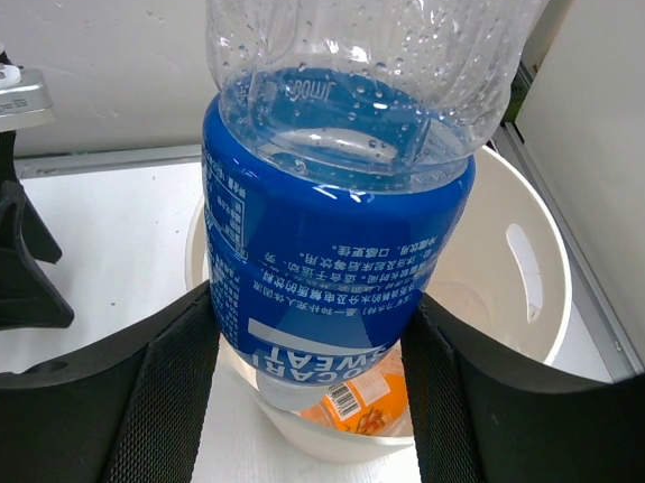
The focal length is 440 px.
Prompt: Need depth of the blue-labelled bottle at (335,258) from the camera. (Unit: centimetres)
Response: ~9.3 centimetres.

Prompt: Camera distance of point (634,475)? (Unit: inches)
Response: ~1.5 inches.

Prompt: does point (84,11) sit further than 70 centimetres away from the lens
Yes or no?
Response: No.

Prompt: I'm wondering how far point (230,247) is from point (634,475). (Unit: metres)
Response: ~0.083 metres.

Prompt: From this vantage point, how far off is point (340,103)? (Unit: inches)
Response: ~4.2 inches.

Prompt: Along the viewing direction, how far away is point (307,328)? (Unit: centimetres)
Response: ~11.0 centimetres.

